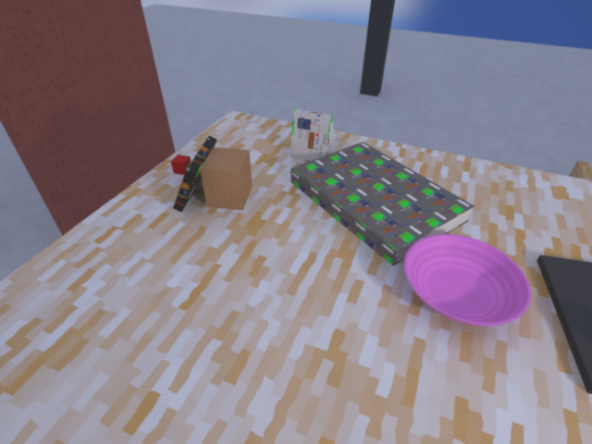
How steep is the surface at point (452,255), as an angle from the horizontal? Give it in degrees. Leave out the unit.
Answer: 37
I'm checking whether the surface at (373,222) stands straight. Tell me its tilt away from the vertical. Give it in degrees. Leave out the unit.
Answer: 90
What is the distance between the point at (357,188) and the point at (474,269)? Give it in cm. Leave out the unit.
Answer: 20
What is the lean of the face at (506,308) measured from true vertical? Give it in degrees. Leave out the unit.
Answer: 49
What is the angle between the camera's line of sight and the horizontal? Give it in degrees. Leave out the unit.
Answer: 40
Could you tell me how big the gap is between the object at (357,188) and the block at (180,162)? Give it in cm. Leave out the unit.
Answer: 18
